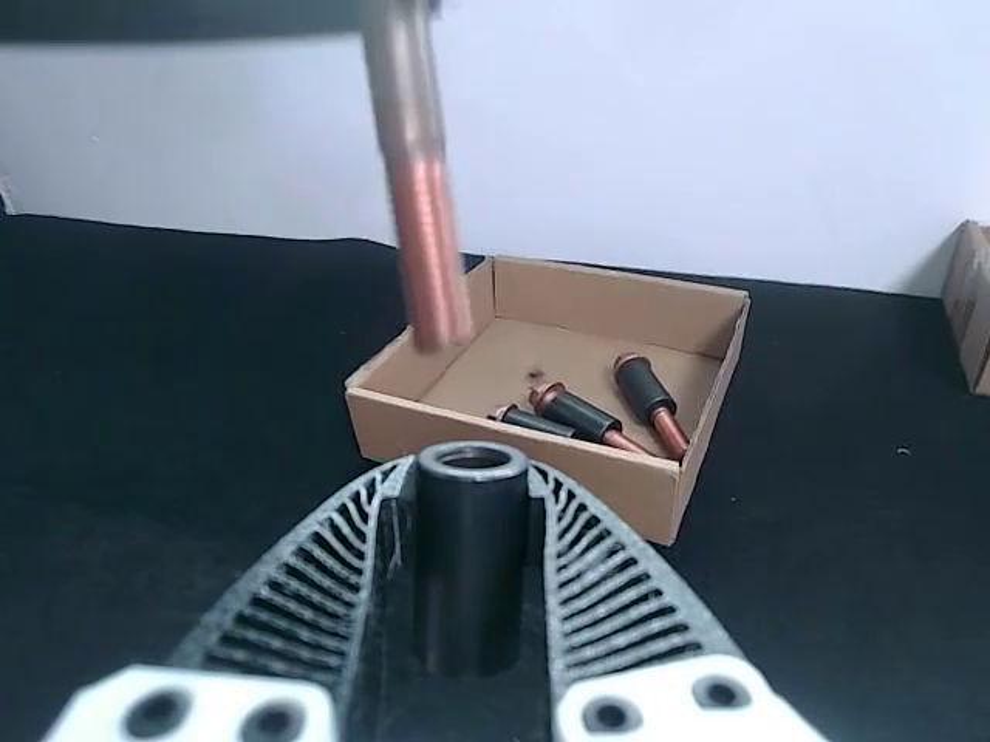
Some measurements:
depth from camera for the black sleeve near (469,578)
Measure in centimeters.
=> 12.0 centimeters.
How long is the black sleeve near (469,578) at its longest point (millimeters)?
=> 41 millimeters.
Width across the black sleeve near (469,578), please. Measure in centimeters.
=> 1.9 centimeters.
